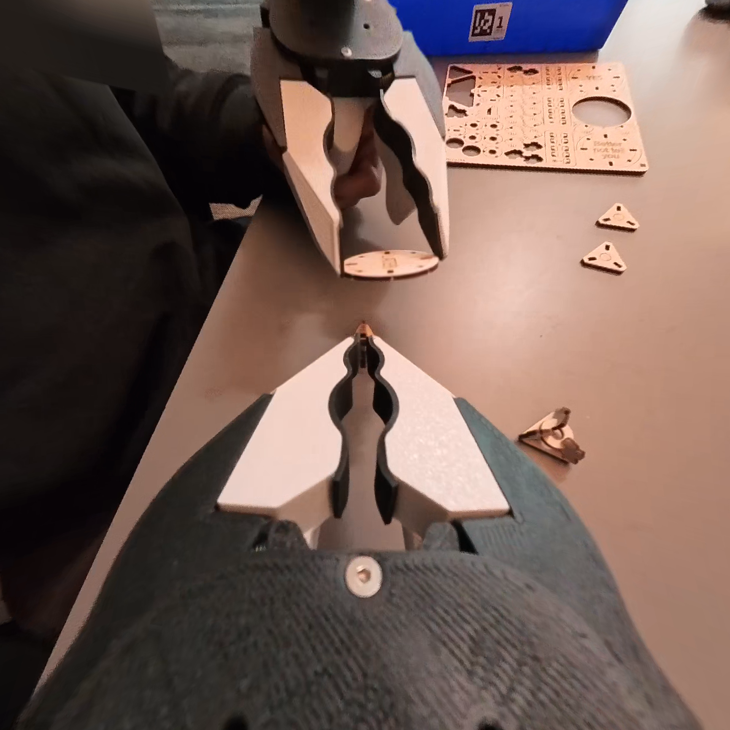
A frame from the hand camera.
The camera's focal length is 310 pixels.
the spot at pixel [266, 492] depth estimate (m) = 0.067
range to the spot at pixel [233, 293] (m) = 0.248
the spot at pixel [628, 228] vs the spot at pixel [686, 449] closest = spot at pixel [686, 449]
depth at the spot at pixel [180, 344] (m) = 0.236
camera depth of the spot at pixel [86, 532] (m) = 0.233
